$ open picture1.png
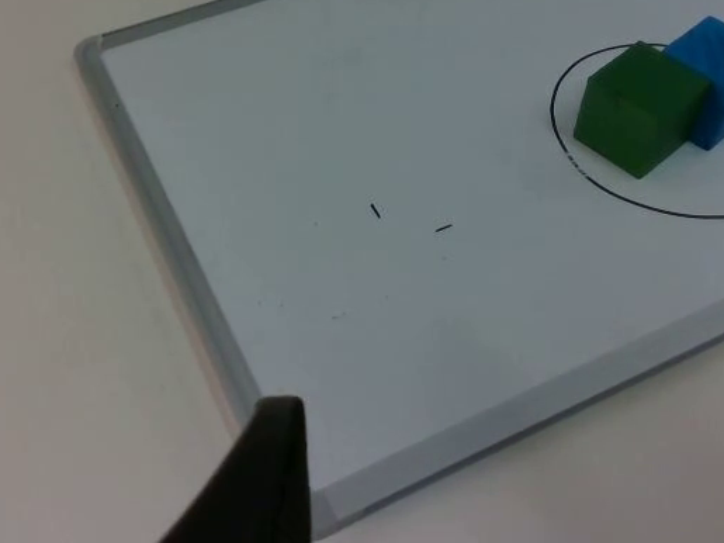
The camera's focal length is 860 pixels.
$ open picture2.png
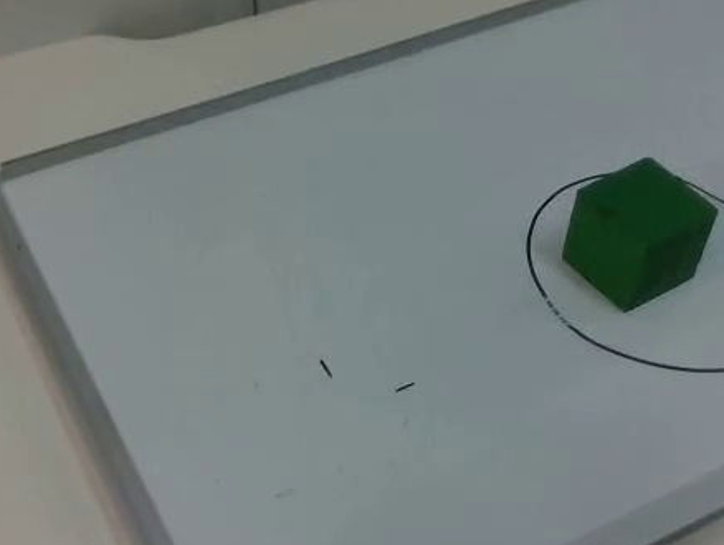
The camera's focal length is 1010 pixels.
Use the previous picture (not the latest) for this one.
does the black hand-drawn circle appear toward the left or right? Right.
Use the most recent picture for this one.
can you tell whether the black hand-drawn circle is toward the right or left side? Right.
